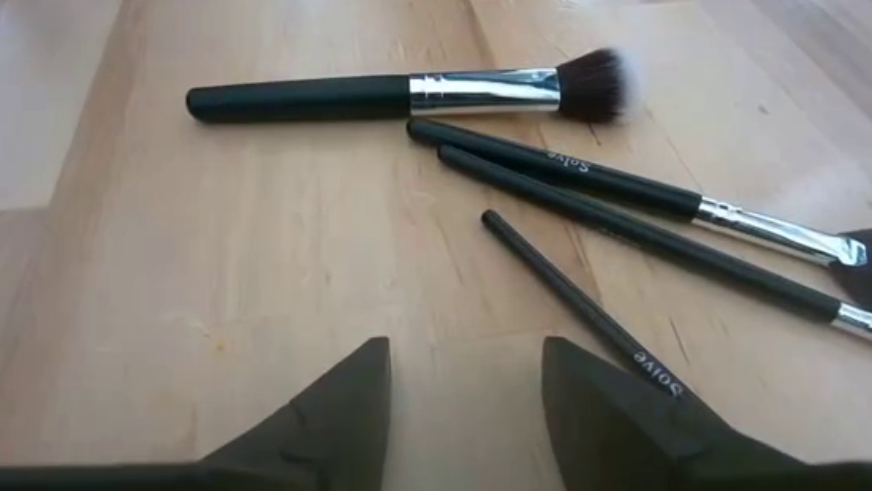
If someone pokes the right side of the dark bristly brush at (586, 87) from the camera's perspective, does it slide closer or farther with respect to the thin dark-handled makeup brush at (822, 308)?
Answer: Farther.
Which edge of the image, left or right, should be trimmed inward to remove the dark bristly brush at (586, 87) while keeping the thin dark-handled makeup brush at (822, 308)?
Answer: Left.
